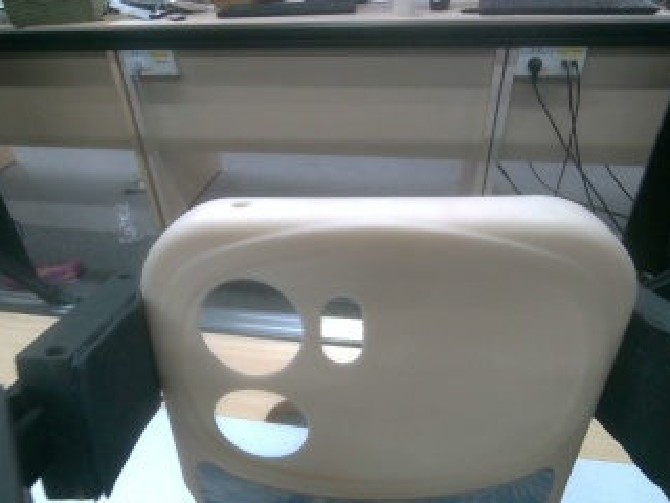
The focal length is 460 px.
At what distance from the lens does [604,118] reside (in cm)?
130.5

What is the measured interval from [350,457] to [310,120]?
4.859 ft

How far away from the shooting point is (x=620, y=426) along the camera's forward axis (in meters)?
0.08

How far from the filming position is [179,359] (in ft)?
0.26

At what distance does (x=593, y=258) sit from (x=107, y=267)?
1.74m

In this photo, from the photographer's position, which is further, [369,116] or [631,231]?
[369,116]

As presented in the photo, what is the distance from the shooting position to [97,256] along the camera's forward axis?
1645 millimetres

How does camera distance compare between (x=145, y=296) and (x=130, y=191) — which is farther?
(x=130, y=191)

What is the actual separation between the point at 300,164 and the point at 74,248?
1.07 m

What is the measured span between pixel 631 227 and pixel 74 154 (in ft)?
8.42

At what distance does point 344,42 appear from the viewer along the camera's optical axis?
3.889 ft

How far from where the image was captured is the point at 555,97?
1.29 metres

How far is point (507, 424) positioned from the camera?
0.08 metres

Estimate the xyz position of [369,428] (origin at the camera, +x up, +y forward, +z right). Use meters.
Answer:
(-0.032, 0.081, 0.006)

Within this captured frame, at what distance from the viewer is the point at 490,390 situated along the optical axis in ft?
0.26

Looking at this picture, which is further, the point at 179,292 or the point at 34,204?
the point at 34,204

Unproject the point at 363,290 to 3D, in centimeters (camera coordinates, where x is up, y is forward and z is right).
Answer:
(-0.6, 7.2, 0.4)
